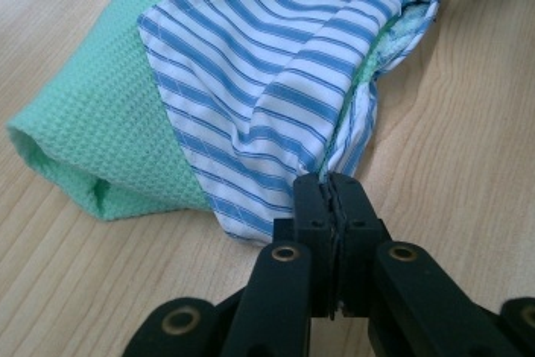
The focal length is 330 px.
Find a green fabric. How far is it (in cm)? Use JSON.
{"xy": [90, 132], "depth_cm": 11.3}
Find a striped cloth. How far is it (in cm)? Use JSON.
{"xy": [259, 61], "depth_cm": 12.3}
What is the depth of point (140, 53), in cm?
11.7
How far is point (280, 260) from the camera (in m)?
0.070
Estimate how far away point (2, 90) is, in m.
0.163
